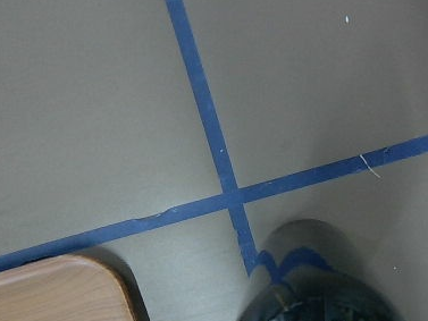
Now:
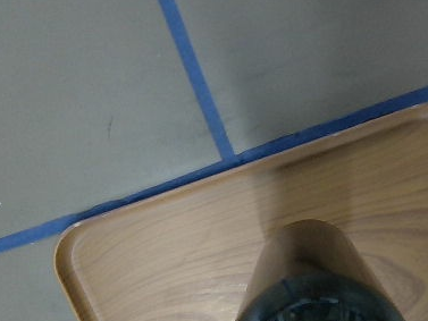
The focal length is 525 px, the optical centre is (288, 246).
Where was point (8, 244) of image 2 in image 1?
out of view
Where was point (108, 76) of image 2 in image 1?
out of view
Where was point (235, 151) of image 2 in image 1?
out of view
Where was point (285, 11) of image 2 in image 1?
out of view
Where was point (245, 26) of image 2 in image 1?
out of view
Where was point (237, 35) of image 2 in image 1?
out of view
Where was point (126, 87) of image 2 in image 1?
out of view
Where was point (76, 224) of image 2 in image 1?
out of view
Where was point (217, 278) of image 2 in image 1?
out of view
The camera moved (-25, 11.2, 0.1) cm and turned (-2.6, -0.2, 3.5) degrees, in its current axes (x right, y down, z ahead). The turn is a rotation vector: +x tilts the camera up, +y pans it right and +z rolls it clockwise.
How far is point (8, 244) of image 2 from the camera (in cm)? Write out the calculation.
In image 1: out of view, so can't triangulate
Depth by eye: about 36.7 cm
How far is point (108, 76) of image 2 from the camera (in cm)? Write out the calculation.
In image 1: out of view, so can't triangulate
Depth by eye: about 33.9 cm
